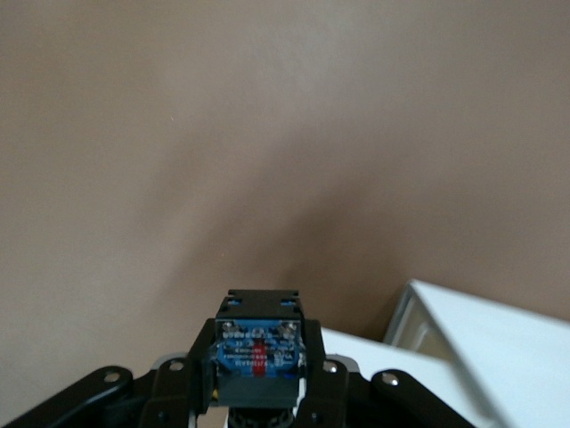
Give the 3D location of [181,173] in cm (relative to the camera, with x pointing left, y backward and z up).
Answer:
(12.1, -39.4, 4.8)

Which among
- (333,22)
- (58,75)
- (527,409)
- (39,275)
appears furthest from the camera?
(39,275)

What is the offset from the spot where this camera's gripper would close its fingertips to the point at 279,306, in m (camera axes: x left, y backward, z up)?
(-0.007, 0.020, 0.022)

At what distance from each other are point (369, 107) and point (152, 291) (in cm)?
34.0

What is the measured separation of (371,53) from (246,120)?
0.148m

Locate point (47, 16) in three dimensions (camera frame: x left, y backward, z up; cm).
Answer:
(25.0, -35.7, 20.7)

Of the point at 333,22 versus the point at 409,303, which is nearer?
the point at 333,22

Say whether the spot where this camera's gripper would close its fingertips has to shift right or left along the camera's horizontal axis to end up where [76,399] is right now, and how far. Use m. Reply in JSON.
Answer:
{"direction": "left", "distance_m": 0.051}

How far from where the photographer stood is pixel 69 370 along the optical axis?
47.2 centimetres

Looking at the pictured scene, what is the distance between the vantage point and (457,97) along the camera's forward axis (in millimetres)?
361

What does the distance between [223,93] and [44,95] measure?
0.201 metres

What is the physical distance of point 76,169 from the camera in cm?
39.8

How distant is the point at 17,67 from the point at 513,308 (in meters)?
0.637

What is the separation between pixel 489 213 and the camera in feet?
1.286

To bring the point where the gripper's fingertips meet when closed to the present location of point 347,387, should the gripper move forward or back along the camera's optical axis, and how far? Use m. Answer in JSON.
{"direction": "back", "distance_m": 0.056}

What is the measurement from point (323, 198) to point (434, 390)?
21.7 cm

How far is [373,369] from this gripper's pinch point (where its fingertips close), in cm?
12.7

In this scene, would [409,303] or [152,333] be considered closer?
[409,303]

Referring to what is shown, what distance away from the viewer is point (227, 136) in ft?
1.253

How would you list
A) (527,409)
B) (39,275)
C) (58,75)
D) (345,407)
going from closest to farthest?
(345,407), (527,409), (58,75), (39,275)

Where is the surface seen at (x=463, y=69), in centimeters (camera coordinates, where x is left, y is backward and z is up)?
(-18.3, -35.4, 15.0)

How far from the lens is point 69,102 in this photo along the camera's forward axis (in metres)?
0.378

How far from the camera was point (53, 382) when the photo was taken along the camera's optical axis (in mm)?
479

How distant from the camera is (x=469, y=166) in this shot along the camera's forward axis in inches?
14.93

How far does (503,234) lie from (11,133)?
22.79 inches

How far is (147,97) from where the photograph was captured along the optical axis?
37.4 centimetres

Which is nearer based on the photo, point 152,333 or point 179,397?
point 179,397
